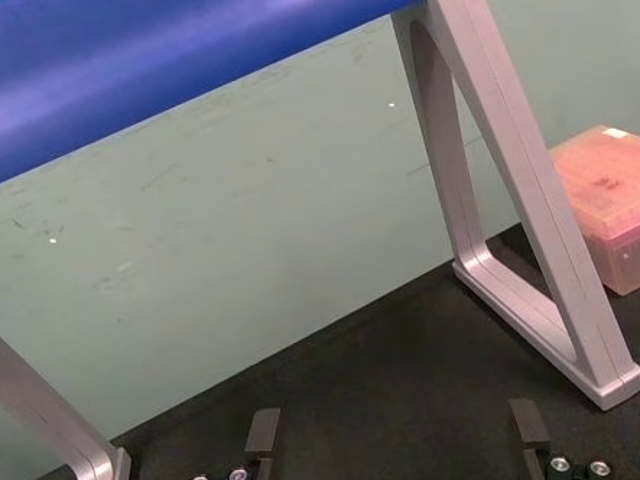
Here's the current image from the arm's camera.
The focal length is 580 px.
> How far off is the surface at x=328, y=424 from whoever took this picture?
a) 157 mm
b) 80 mm
c) 605 mm
d) 308 mm
d)
> Pick the farther one: the surface at x=296, y=117 or the surface at x=48, y=113.
a) the surface at x=48, y=113
b) the surface at x=296, y=117
b)
> Not the pixel distance, the real one: how far is the surface at x=354, y=237 from the surface at x=296, y=117?
a) 273 mm
b) 152 mm
b)
> Is the camera more than 400 mm away from the surface at x=163, y=77?
a) No
b) Yes
a)
